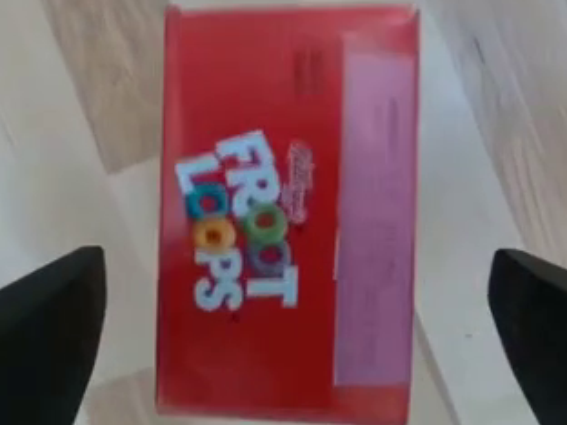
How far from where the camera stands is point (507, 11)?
21.0cm

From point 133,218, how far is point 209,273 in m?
0.13

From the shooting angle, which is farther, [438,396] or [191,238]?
[438,396]

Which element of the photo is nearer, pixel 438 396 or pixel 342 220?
pixel 342 220

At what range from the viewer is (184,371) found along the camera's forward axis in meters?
0.10

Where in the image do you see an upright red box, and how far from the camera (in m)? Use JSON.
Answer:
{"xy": [288, 238], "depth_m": 0.100}

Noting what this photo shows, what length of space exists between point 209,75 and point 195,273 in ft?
0.11

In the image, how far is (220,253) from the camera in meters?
0.10

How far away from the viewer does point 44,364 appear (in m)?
0.08

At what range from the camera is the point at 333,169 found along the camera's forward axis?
9.9cm

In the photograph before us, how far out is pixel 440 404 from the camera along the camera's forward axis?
223mm

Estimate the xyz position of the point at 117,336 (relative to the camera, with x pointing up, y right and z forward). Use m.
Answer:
(-0.048, -0.064, 0.227)

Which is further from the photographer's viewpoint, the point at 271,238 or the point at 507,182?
the point at 507,182

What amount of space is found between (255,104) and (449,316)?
0.15m

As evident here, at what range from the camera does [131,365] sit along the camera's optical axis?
0.747 ft

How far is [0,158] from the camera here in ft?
0.73

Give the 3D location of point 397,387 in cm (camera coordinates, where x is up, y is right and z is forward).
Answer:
(-2.9, 1.9, 10.2)
